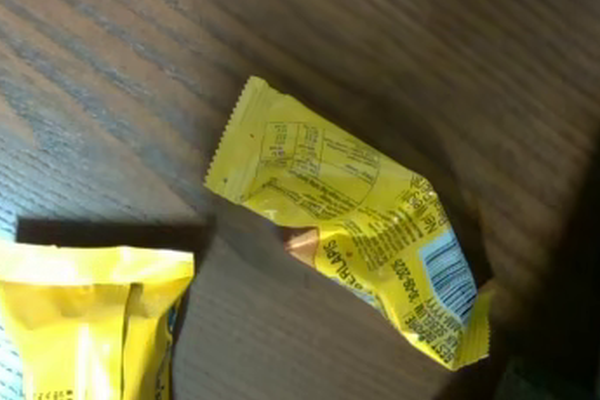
how far do the fingers have to go forward to get to the yellow packet at (x=294, y=169)
Roughly is fine. Answer in a sentence.

Looking down the gripper's axis, the fingertips are behind the yellow packet at (x=294, y=169) by 3 inches.

The yellow packet at (x=294, y=169) - right of the hand or not?

yep

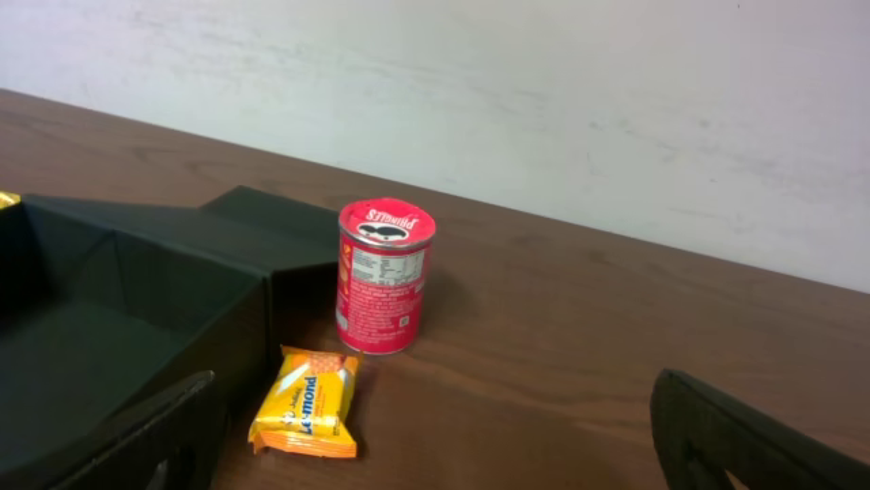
how far do the fingers have to go forward to get to the red chip can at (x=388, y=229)
Roughly is fine. Answer in a sentence.

Looking down the gripper's axis, the fingertips are behind the red chip can by 9 inches.

The red chip can - right of the hand or not?

nope

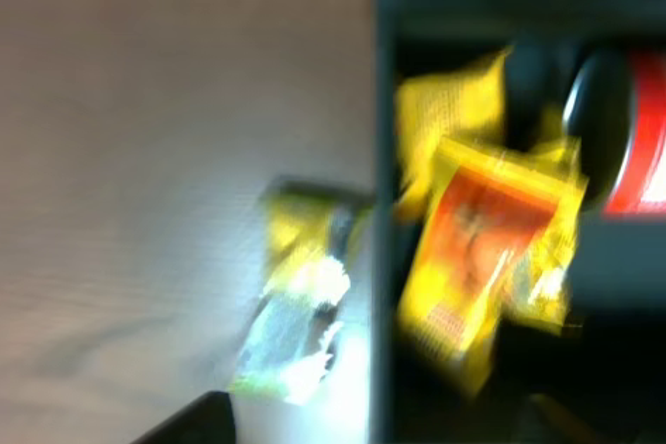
how far do the fingers have to go forward to get to the yellow packet at (x=497, y=195)
Roughly is fine. Answer in a sentence.

Looking down the gripper's axis, the fingertips are behind the yellow packet at (x=497, y=195) by 5 inches.

The yellow packet at (x=497, y=195) - right of the hand or not?

yep

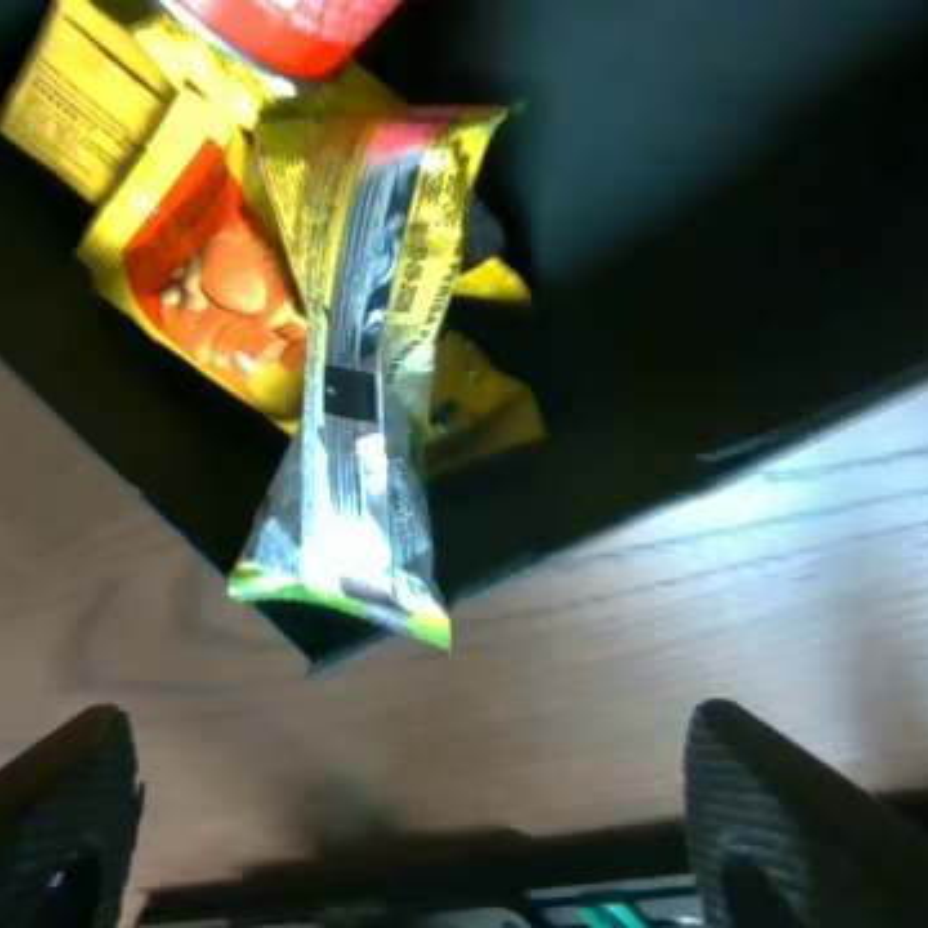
how far do the fingers have to go forward to get to the container at (x=815, y=192)
Roughly is fine. Answer in a sentence.

Looking down the gripper's axis, the fingertips are behind the container at (x=815, y=192) by 5 inches.

The container at (x=815, y=192) - right of the hand or not?

yep

